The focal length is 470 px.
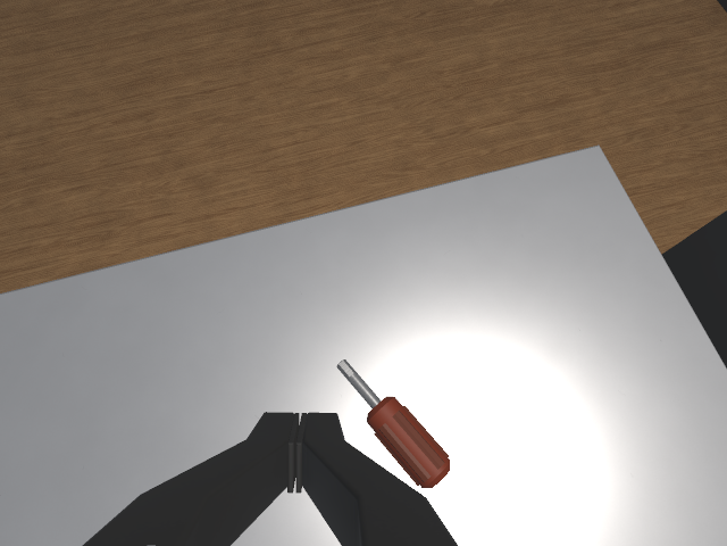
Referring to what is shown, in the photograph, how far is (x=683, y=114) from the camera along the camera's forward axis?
4.362 feet

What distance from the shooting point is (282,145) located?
127.7 centimetres

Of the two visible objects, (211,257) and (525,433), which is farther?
(211,257)

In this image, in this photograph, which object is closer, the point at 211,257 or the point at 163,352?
the point at 163,352

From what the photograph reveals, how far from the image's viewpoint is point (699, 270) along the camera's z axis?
709 millimetres

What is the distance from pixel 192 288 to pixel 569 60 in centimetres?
144.7

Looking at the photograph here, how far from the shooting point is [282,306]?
29.6 cm

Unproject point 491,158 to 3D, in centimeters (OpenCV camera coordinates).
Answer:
(33.7, -30.3, 126.9)

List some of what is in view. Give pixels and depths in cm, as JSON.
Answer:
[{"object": "screwdriver", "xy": [401, 435], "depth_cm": 24.9}]

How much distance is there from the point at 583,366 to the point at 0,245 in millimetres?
1369

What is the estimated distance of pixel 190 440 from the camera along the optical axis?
0.872ft

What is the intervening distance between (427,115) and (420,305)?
112.8 centimetres

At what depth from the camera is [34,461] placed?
26.0 centimetres

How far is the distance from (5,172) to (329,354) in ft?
4.53

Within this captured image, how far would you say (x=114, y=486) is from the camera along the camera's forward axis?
25.6cm

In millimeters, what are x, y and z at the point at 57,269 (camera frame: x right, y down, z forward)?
(-759, -9, 1133)

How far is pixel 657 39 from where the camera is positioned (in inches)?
56.34
